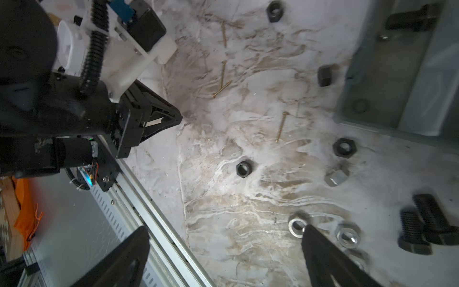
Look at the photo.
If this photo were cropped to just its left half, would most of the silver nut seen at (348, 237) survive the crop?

No.

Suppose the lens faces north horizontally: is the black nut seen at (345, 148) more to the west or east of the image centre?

East.

